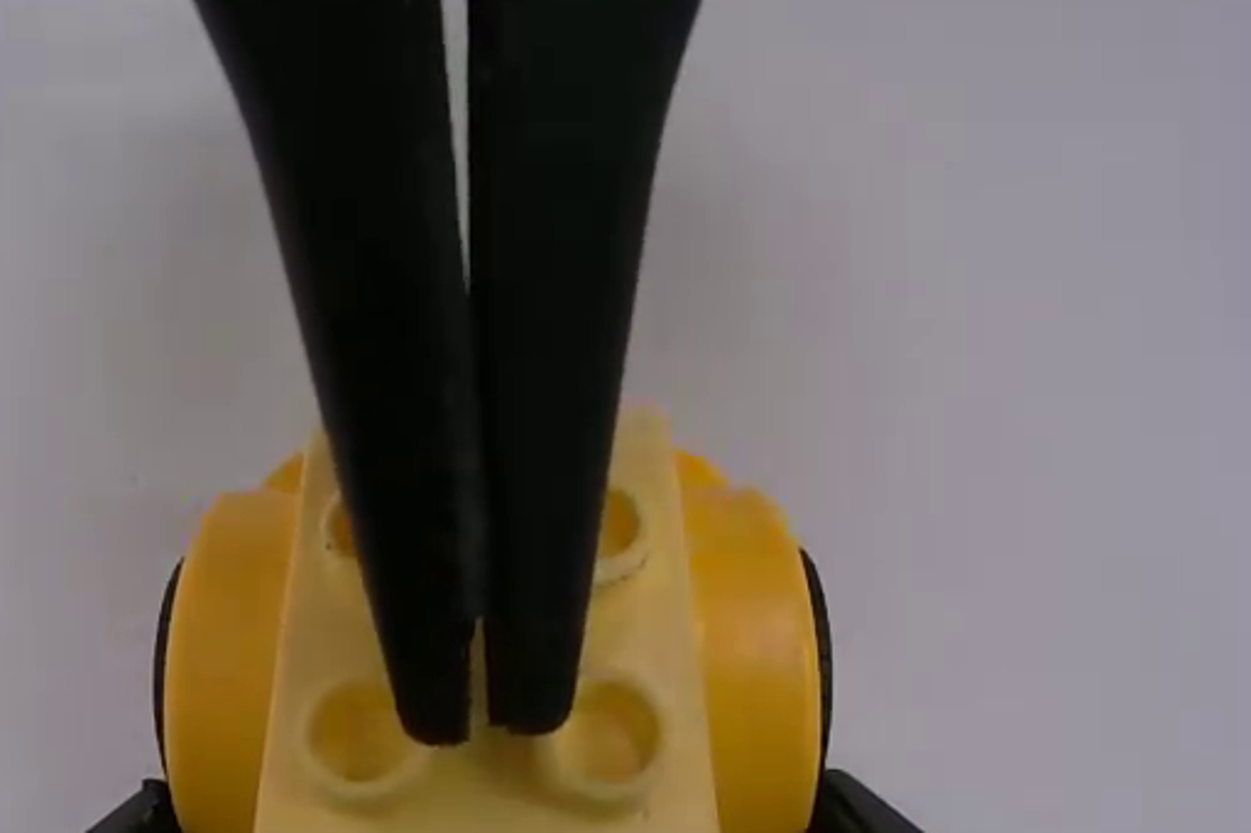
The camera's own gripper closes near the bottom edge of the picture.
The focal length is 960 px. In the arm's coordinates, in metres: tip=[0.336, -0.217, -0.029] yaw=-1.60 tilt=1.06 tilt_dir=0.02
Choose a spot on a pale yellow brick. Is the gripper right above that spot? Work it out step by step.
Pale yellow brick: pixel (481, 829)
Where the gripper would land: (500, 831)
Offset right in the picture ≈ 0.001 m
Offset up in the picture ≈ -0.007 m
Picture right, in the arm's axes = (cos(yaw), sin(yaw)) = (cos(-1.60), sin(-1.60)) = (-0.029, -1.000)
Picture up, in the arm's axes = (-sin(yaw), cos(yaw)) = (1.000, -0.029)
Move = offset right * picture right + offset up * picture up = 0.001 * (-0.029, -1.000) + (-0.007) * (1.000, -0.029) = (-0.007, -0.001) m
Goal = tip + move = (0.336, -0.217) + (-0.007, -0.001) = (0.329, -0.218) m
Distance to move = sqrt((-0.007)^2 + (-0.001)^2) = 0.007 m
Lined up (within 0.02 m)? 0.007 < 0.02, so yes
